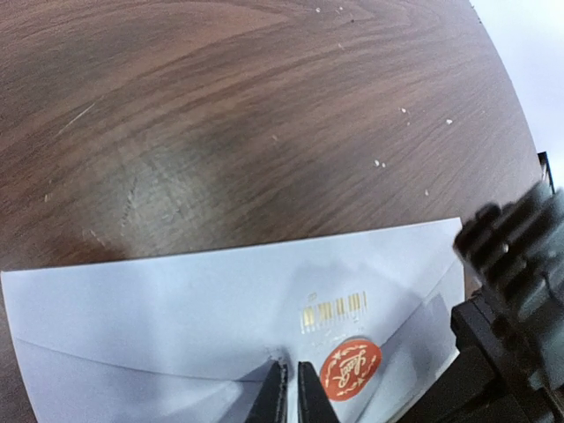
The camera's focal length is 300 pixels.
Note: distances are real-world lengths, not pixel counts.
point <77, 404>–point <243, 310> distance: 63 mm
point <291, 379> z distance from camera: 98 mm
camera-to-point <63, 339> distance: 63 mm
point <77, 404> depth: 61 mm
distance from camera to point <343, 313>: 112 mm
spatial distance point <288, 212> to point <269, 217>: 8 mm
